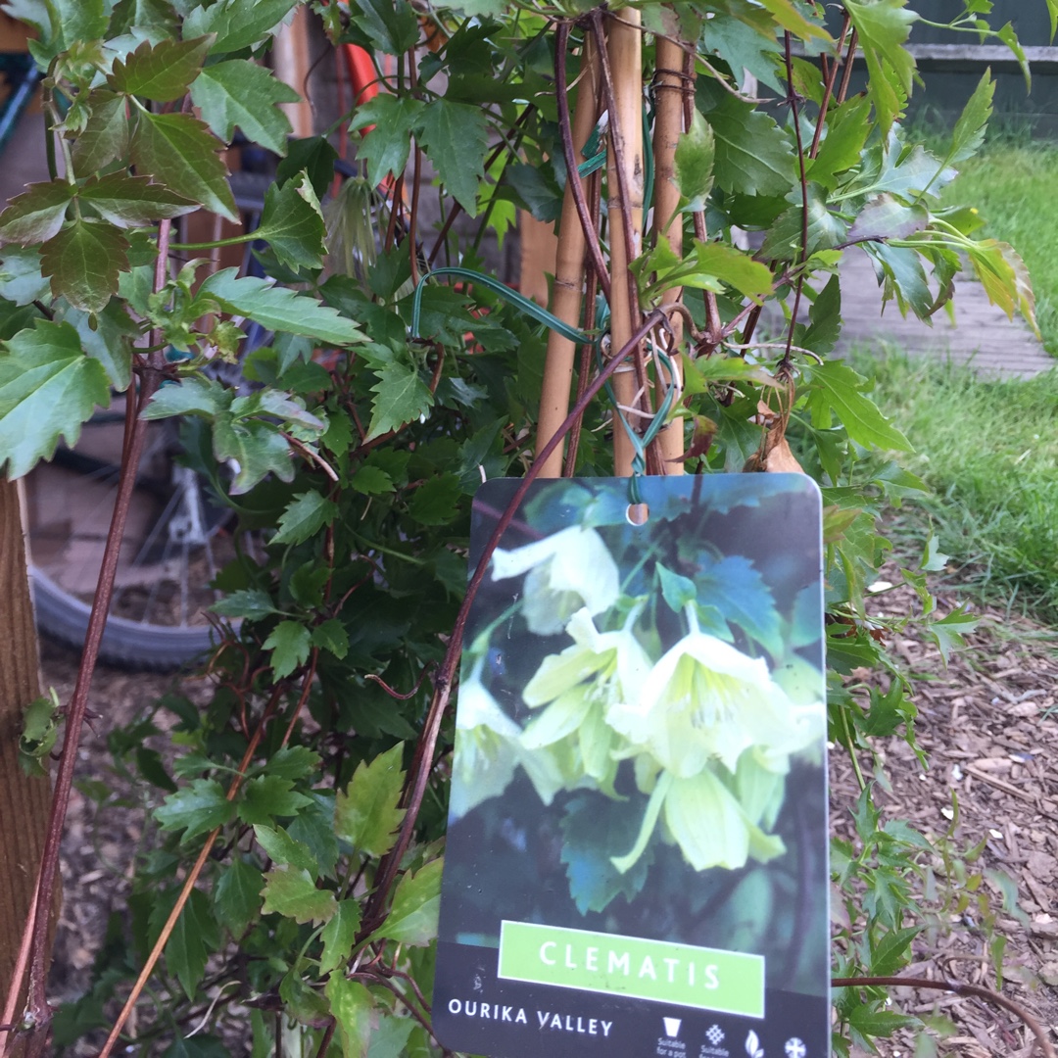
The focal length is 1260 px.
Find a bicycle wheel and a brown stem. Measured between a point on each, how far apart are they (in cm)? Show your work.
Bicycle wheel: pixel (147, 551), depth ≈ 153.9 cm
Brown stem: pixel (455, 643), depth ≈ 39.0 cm
Gap in the image plane ≈ 44.2 cm
Depth gap = 153.9 - 39.0 = 114.9 cm
Straight-line distance = sqrt(gap in the image plane^2 + depth gap^2) = sqrt(44.2^2 + 114.9^2) = 123.1 cm
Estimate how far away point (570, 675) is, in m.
0.375
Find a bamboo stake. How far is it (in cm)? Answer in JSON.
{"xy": [623, 211], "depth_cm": 37.5}
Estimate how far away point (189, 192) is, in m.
0.359
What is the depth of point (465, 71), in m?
0.478
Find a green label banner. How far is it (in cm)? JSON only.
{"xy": [634, 968], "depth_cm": 36.2}
